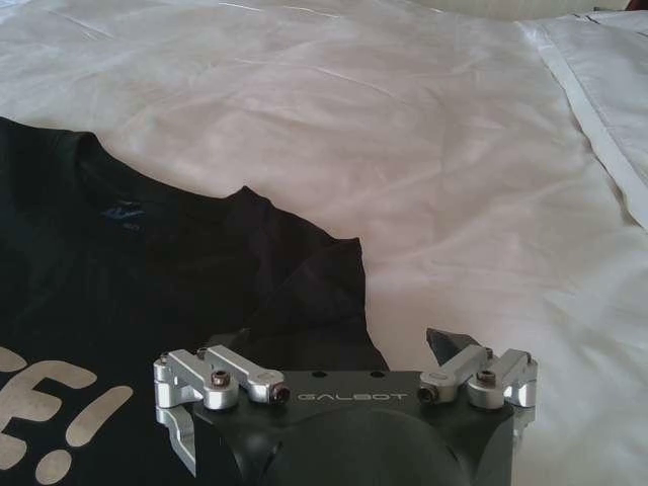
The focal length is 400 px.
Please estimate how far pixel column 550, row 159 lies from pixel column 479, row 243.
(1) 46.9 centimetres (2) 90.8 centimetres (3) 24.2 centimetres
(3)

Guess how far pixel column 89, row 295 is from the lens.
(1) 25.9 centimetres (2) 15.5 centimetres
(1)

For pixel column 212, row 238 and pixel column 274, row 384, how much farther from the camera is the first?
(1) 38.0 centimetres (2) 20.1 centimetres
(2)

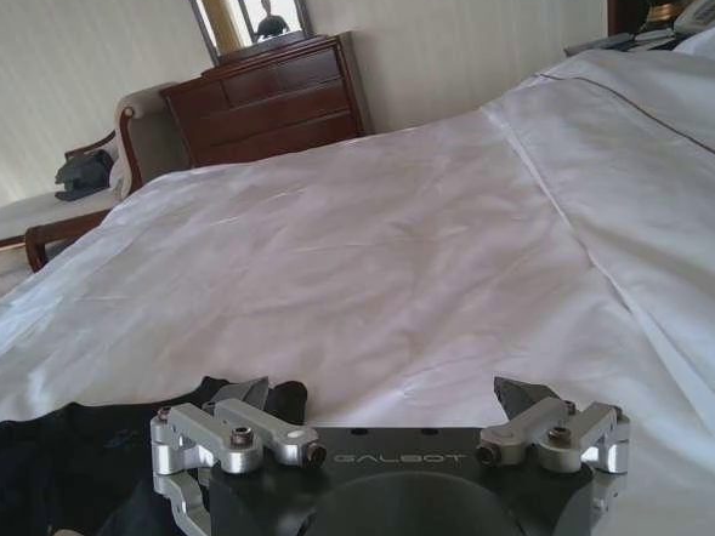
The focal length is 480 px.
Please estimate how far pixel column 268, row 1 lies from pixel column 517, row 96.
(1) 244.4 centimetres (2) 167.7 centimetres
(1)

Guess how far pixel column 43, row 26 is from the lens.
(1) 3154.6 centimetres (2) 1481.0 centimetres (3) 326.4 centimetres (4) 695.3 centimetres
(3)

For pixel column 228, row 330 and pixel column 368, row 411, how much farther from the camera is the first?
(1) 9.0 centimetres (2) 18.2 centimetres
(2)

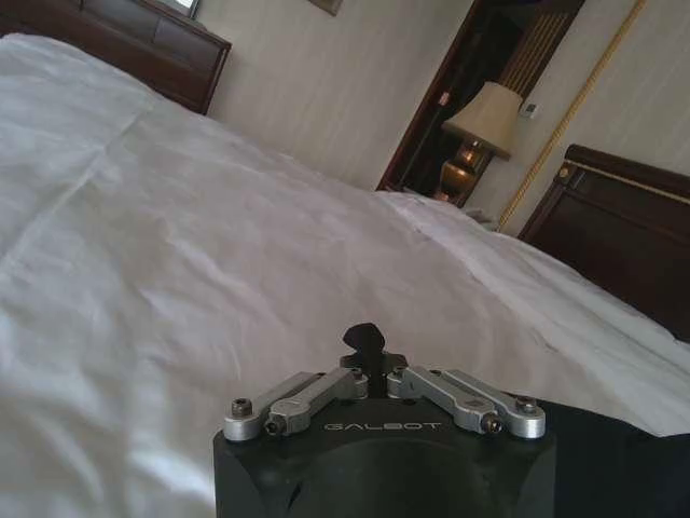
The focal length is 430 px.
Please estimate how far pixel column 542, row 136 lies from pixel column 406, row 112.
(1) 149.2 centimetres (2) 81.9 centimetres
(1)

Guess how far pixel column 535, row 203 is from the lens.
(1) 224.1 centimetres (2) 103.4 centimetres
(1)

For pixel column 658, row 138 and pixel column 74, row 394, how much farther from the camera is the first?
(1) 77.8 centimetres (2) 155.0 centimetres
(2)

